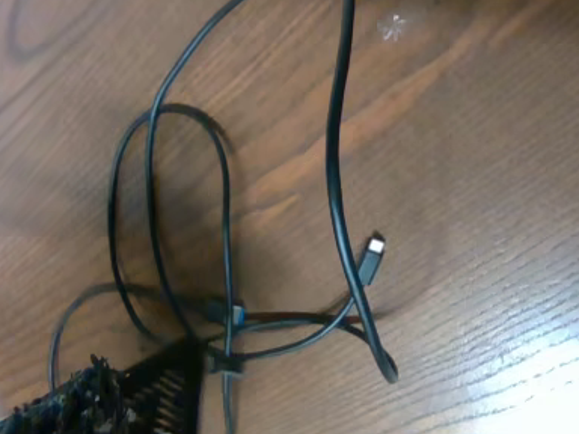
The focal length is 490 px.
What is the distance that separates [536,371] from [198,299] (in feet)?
0.743

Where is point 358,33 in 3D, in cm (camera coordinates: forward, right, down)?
(27.5, 4.0, -10.4)

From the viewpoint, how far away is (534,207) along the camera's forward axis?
0.238 meters

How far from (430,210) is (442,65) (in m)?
0.078

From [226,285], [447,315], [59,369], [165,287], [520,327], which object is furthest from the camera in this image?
[59,369]

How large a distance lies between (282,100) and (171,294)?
16.6cm

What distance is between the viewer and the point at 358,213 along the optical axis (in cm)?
28.8

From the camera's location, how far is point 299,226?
31.0 cm

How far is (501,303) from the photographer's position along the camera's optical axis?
25.2cm

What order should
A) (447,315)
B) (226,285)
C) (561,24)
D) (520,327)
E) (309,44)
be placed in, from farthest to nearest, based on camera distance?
(226,285)
(309,44)
(447,315)
(520,327)
(561,24)

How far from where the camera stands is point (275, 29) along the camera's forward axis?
302mm

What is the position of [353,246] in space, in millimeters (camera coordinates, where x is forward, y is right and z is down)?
(292, 39, 18)

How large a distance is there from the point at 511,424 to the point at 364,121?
18.9cm

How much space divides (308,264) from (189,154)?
0.115m

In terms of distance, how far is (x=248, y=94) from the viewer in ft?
1.043

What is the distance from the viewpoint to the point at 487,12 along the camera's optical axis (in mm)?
238

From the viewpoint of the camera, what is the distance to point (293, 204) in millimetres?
310

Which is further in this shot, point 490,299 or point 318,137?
point 318,137

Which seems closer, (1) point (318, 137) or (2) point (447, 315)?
(2) point (447, 315)

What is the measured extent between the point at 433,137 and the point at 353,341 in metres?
0.132

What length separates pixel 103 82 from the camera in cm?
38.2

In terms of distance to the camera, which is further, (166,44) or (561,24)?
(166,44)

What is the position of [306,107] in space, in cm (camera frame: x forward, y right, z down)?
(29.8, 1.1, -6.6)
